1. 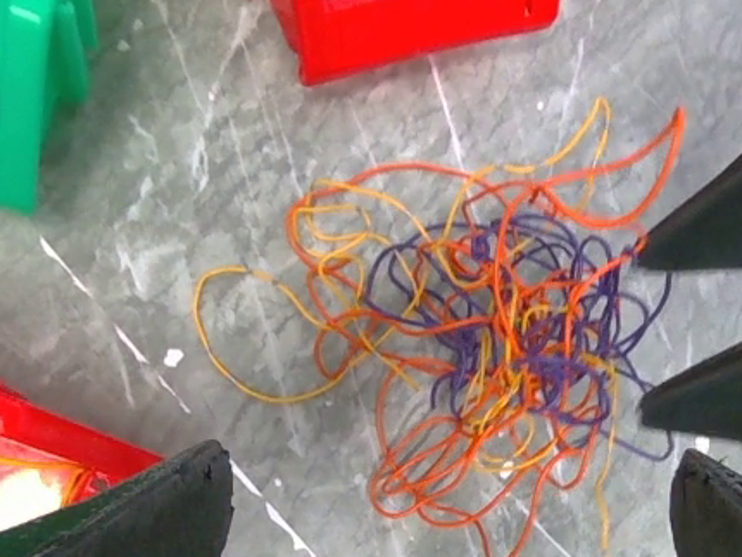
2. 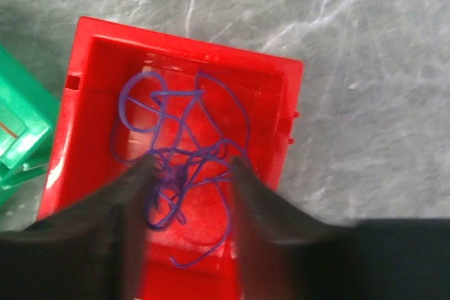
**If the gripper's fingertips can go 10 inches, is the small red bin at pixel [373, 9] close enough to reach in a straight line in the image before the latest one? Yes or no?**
yes

